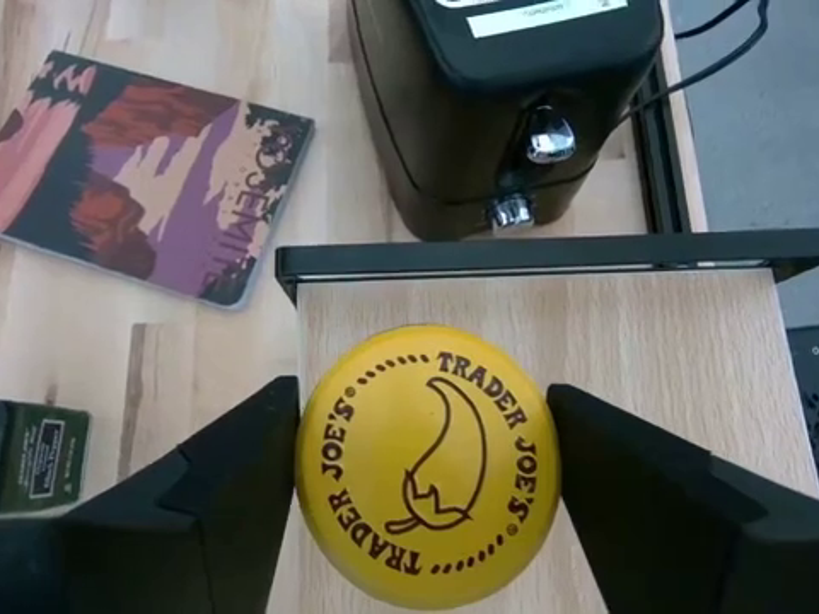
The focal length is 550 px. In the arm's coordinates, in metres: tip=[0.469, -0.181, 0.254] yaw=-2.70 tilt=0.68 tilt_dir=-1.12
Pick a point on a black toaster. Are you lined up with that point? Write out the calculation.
Black toaster: pixel (499, 79)
Where the gripper would land, going straight down: (428, 405)
Gap right in the image ≈ 0.043 m
Gap up in the image ≈ 0.157 m
Image right, in the arm's axes = (cos(yaw), sin(yaw)) = (cos(-2.70), sin(-2.70)) = (-0.904, -0.427)
Image up, in the arm's axes = (-sin(yaw), cos(yaw)) = (0.427, -0.904)
Move = gap right * image right + gap up * image up = 0.043 * (-0.904, -0.427) + 0.157 * (0.427, -0.904) = (0.028, -0.160) m
Goal = tip + move = (0.469, -0.181) + (0.028, -0.160) = (0.497, -0.341) m
Length of the move = sqrt(0.028^2 + (-0.160)^2) = 0.162 m
Lined up (within 0.02 m)? 0.162 >= 0.02, so no
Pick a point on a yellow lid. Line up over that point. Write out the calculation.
Yellow lid: pixel (427, 442)
Where the gripper would land, going straight down: (428, 405)
Gap right in the image ≈ -0.001 m
Gap up in the image ≈ -0.009 m
Image right, in the arm's axes = (cos(yaw), sin(yaw)) = (cos(-2.70), sin(-2.70)) = (-0.904, -0.427)
Image up, in the arm's axes = (-sin(yaw), cos(yaw)) = (0.427, -0.904)
Move = gap right * image right + gap up * image up = -0.001 * (-0.904, -0.427) + (-0.009) * (0.427, -0.904) = (-0.003, 0.009) m
Goal = tip + move = (0.469, -0.181) + (-0.003, 0.009) = (0.466, -0.172) m
Length of the move = sqrt((-0.003)^2 + 0.009^2) = 0.009 m
Lined up already (within 0.02 m)? 0.009 < 0.02, so yes
